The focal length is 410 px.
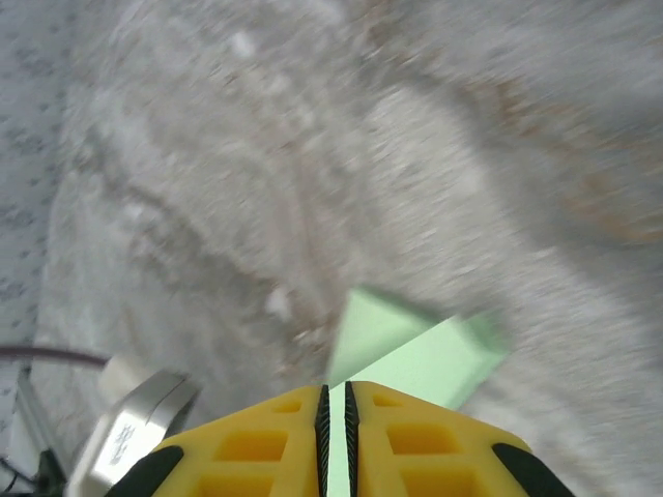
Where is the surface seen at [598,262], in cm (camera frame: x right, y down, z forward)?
(8.6, 0.4, 13.0)

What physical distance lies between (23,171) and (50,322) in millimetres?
236

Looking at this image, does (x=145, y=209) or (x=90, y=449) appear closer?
(x=90, y=449)

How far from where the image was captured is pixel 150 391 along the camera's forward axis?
0.607 ft

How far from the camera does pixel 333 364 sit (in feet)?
0.67

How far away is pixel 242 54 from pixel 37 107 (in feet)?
1.67

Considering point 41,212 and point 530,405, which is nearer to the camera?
point 530,405

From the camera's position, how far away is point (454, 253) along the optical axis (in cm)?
16.4

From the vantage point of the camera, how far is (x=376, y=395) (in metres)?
0.08

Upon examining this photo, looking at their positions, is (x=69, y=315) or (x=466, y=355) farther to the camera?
(x=69, y=315)

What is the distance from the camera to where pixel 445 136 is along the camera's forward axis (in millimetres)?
170

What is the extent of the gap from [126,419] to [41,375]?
522 mm

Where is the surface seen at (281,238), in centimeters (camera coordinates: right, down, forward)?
(-3.0, -0.6, 23.6)

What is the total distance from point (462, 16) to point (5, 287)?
28.89 inches

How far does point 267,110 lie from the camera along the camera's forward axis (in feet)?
0.83

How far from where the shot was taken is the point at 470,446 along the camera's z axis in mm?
62

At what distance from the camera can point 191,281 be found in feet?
1.00

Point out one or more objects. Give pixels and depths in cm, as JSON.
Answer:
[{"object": "paper", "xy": [425, 357], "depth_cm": 16.3}]
